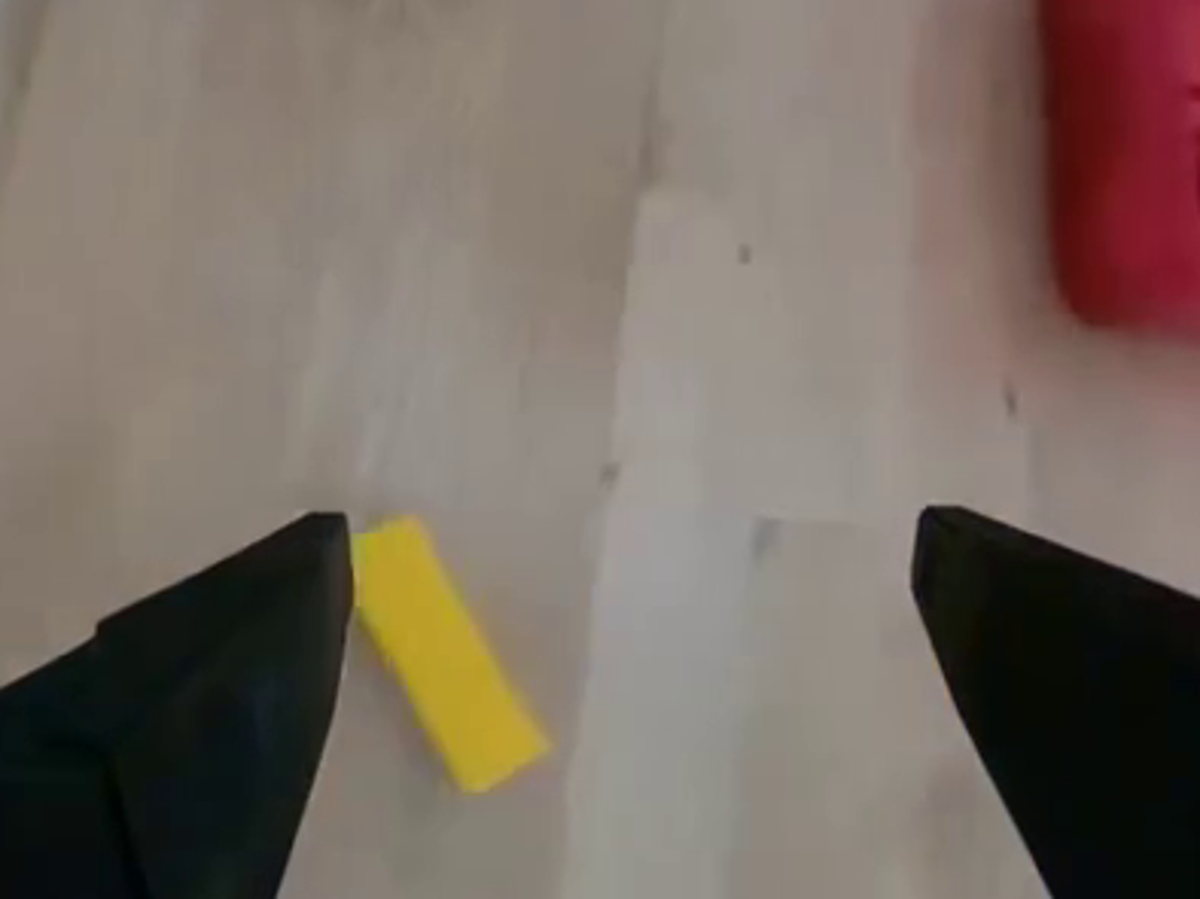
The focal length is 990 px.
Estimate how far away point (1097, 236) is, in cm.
31.5
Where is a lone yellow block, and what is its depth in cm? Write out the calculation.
Position in the image: (449, 656)
Edges: (365, 528), (511, 778)
Apparent size = sqrt((511 - 365)^2 + (778 - 528)^2) = 290 px
Real size ≈ 7.7 cm
Depth = focal length * real size / apparent size = 990 * 7.7 / 290 = 26.3 cm
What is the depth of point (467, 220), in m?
0.306
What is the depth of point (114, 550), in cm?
27.0
